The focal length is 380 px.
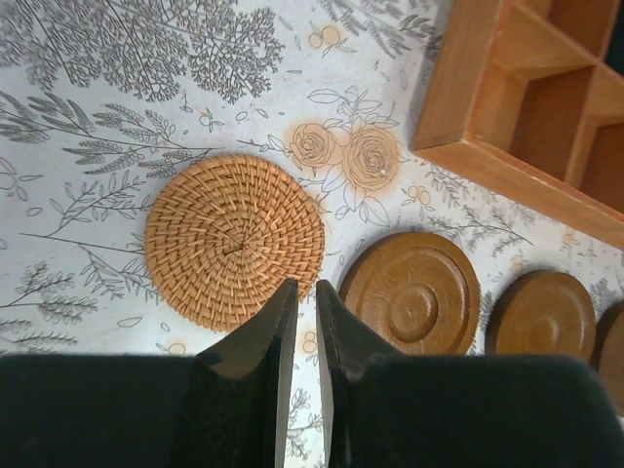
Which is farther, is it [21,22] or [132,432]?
[21,22]

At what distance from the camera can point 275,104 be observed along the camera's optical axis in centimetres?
21.6

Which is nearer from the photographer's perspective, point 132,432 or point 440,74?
point 132,432

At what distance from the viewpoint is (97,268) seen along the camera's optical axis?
18.9 centimetres

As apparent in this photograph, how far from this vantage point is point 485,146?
0.697ft

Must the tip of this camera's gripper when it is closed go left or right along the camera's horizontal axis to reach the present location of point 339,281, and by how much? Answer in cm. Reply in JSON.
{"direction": "right", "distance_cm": 2.0}

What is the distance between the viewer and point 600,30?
247 mm

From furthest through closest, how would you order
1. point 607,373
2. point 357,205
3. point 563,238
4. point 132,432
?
point 607,373 → point 563,238 → point 357,205 → point 132,432

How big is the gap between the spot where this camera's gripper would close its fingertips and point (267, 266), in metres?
0.071

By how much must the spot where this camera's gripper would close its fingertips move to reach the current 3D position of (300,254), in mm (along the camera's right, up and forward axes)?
(-4, 9, 73)

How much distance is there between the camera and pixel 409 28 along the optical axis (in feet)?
0.799

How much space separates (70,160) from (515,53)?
0.917ft

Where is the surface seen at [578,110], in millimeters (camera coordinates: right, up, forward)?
(173, 84, 245)

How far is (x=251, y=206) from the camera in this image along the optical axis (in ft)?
0.689

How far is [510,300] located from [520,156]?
10.7cm

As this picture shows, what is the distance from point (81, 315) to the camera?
18.8 cm

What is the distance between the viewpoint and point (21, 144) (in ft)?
0.572

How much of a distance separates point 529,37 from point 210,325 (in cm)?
26.4

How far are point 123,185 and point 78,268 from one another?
0.153ft

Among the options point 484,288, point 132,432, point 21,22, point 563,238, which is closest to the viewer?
point 132,432

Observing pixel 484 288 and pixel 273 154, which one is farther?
pixel 484 288

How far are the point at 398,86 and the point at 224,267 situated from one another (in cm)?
15.8

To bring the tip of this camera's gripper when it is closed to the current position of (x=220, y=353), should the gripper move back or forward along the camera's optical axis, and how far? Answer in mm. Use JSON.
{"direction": "back", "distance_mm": 73}

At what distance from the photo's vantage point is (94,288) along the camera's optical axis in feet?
0.622

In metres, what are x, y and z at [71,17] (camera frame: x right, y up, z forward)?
(-0.115, 0.105, 0.177)

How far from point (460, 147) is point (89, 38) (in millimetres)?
200

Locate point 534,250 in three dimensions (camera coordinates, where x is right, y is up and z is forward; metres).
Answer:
(0.176, -0.009, 0.301)
